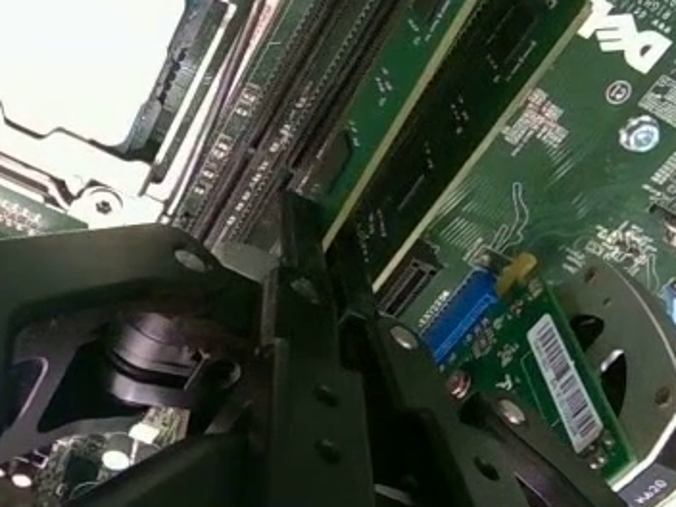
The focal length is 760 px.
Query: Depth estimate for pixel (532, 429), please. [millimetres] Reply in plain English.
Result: Pixel (532, 429) appears at a camera distance of 120 millimeters.
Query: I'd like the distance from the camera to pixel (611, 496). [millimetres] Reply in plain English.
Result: In this image, the depth of pixel (611, 496) is roughly 113 millimeters.
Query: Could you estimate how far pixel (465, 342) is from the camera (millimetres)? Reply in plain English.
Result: The distance between the lens and pixel (465, 342) is 189 millimeters.
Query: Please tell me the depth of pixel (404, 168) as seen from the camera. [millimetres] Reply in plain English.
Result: Looking through the camera, pixel (404, 168) is about 163 millimeters away.
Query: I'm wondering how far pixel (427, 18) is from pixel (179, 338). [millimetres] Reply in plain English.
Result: Measured point to point, pixel (179, 338) and pixel (427, 18) are 80 millimeters apart.
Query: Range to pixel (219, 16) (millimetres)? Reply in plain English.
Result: The distance from the camera to pixel (219, 16) comes out to 151 millimeters.
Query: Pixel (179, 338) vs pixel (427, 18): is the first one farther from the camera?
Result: nope
